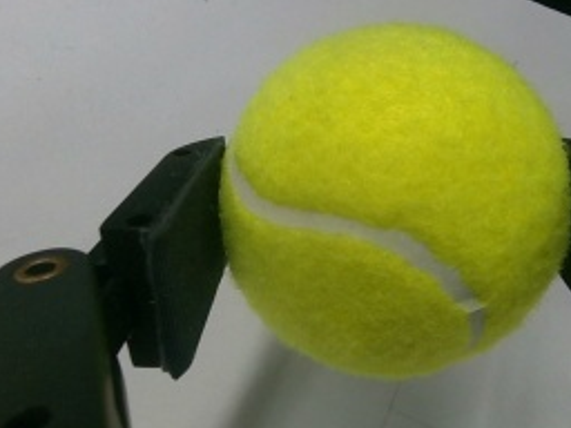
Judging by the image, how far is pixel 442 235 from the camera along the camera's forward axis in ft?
0.227

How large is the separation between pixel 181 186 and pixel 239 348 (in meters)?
0.082

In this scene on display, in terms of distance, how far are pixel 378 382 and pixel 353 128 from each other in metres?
0.106

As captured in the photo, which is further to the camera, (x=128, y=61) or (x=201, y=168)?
(x=128, y=61)

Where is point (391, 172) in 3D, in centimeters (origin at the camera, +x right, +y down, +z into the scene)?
(1.6, -0.6, 7.0)

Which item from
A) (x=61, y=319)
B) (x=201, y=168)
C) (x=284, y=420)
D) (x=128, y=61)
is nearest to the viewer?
(x=61, y=319)

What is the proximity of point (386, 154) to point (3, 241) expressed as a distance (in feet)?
0.473

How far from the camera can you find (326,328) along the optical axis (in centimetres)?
8.2

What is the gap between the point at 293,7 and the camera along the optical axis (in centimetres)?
24.4

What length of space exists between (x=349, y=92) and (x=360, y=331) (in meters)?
0.039

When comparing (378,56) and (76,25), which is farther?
(76,25)

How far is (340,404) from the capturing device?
5.84 inches

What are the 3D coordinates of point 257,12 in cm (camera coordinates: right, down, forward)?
(-1.3, -9.8, 23.9)

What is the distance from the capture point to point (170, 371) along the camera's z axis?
0.279ft

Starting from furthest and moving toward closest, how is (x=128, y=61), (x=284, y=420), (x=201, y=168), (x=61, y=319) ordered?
1. (x=128, y=61)
2. (x=284, y=420)
3. (x=201, y=168)
4. (x=61, y=319)

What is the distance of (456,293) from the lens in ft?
0.236

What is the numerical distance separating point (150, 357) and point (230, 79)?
0.154m

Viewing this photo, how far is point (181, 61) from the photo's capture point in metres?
0.217

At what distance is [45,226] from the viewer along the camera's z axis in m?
0.172

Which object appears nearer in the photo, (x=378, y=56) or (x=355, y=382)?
(x=378, y=56)

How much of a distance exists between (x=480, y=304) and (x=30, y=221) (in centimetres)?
15.2

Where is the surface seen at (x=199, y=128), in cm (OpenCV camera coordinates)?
(-3.3, -3.4, 19.9)

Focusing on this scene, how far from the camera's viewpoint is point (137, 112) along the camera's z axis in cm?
20.0
